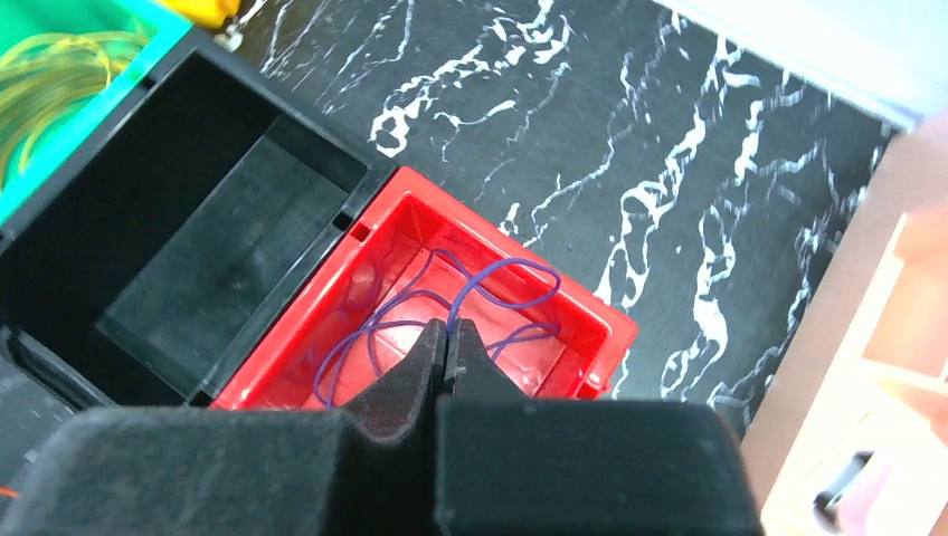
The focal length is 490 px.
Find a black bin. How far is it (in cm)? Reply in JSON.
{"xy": [169, 240], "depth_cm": 27.7}
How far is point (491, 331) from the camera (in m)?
0.267
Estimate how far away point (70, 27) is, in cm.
27.1
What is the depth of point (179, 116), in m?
0.231
